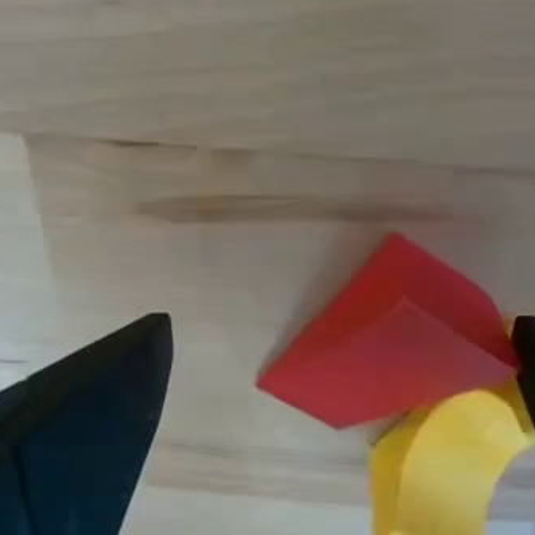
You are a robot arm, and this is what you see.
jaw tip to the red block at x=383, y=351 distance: 1 centimetre.
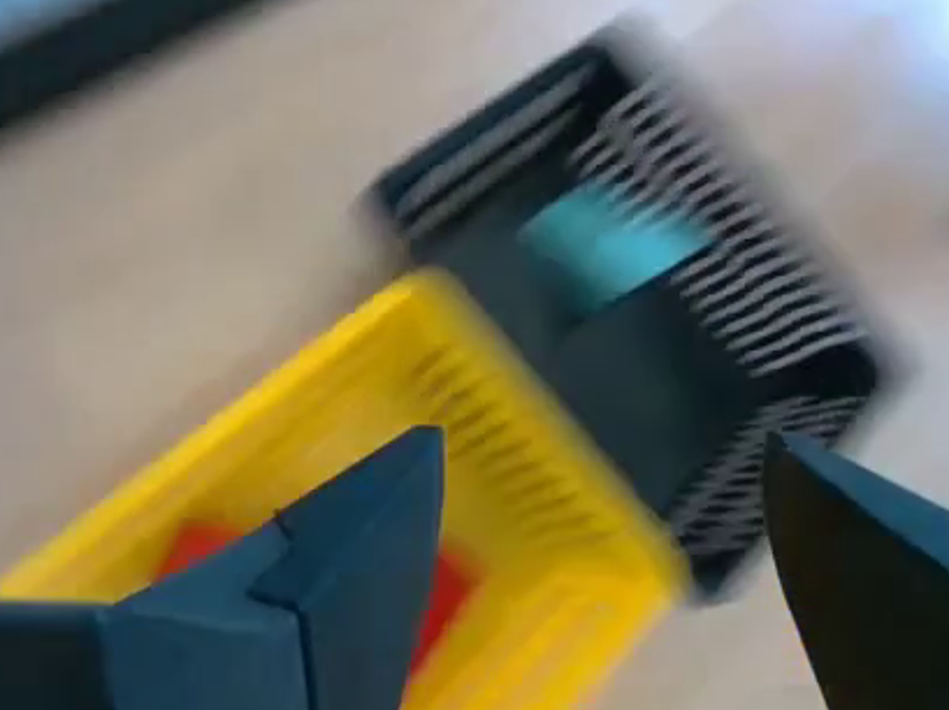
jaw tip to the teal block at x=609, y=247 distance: 17 centimetres.
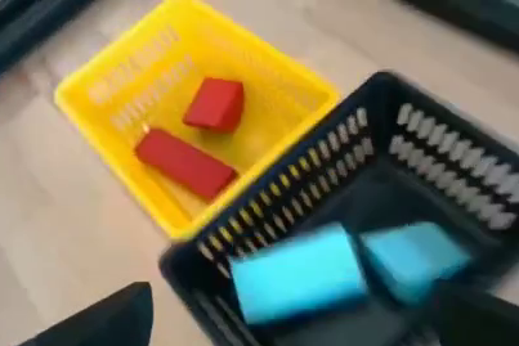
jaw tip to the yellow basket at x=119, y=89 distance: 23 centimetres.
